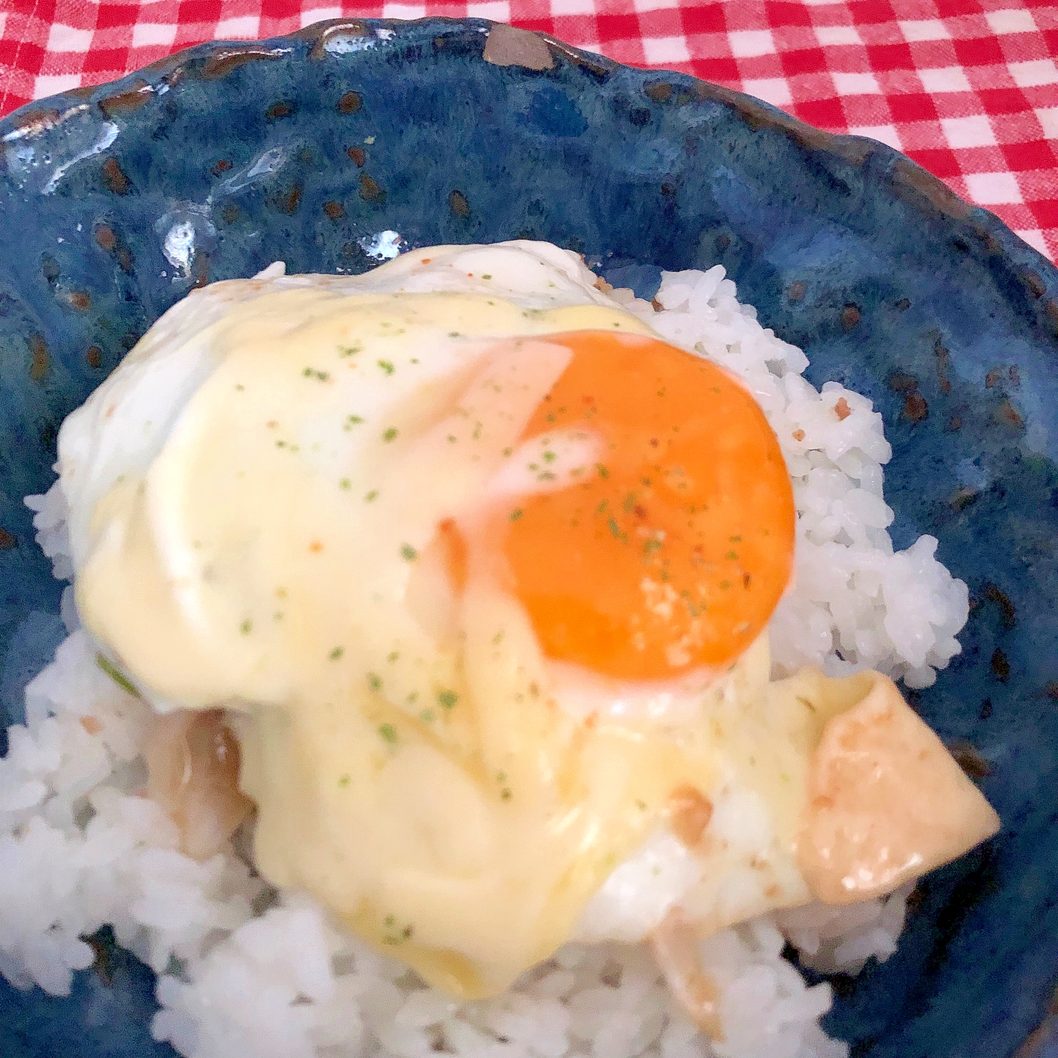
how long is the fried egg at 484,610 about 4.2 inches
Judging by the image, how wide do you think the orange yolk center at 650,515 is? about 1.5 inches
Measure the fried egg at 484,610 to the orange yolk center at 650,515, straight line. about 0.9 inches
